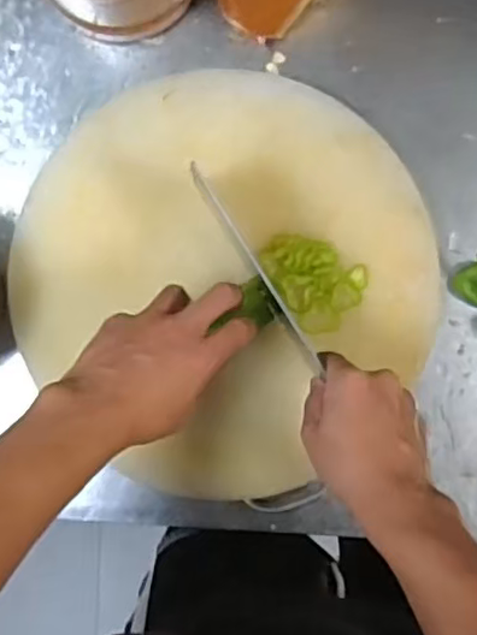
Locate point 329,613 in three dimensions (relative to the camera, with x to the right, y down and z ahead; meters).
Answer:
(0.066, 0.214, 0.523)

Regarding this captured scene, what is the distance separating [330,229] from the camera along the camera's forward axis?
0.615 m

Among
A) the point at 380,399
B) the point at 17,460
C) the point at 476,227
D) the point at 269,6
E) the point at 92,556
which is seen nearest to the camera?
the point at 17,460

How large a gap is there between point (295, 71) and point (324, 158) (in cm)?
9.4

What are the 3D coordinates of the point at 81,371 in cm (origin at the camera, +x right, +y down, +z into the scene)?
(-10.2, 3.5, 46.7)

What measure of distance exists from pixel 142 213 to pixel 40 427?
253mm

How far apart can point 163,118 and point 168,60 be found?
0.071 meters

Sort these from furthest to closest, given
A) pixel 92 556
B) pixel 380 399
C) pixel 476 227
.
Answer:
pixel 92 556
pixel 476 227
pixel 380 399

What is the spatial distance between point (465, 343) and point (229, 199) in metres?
0.248

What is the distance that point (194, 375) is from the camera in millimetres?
491

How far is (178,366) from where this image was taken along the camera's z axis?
48.5 centimetres

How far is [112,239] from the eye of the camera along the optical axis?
24.53 inches

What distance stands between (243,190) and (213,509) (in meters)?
0.292

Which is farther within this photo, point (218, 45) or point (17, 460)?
point (218, 45)

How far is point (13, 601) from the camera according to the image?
51.65 inches

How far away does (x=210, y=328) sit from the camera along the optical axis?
51.2 centimetres

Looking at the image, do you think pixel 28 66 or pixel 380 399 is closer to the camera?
pixel 380 399

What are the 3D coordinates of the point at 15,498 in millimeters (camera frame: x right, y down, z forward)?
(-125, 101, 404)

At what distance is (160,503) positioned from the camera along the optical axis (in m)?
0.671

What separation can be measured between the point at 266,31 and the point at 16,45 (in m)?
0.234

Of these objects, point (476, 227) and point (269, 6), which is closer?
point (269, 6)

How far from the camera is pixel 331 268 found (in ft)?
1.990

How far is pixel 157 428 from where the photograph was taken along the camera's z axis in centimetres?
48.2
